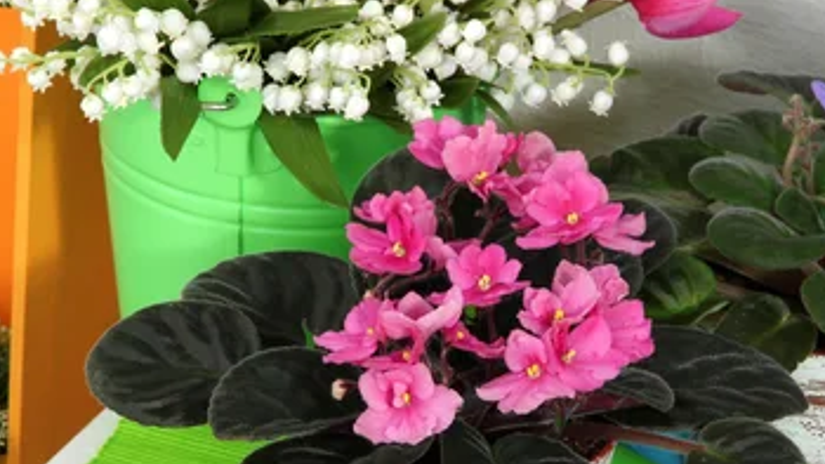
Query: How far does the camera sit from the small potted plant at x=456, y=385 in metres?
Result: 1.21 m
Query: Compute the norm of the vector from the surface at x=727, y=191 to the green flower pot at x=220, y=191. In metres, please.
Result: 0.23 m
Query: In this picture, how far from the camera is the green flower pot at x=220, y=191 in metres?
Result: 1.38 m
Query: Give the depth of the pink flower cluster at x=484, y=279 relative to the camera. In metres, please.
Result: 1.17 m
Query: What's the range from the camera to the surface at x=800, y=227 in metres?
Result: 1.31 m
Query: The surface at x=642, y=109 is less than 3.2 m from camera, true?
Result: Yes
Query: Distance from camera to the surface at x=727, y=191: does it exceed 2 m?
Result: No
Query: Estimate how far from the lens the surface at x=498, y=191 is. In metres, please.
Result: 1.21 m
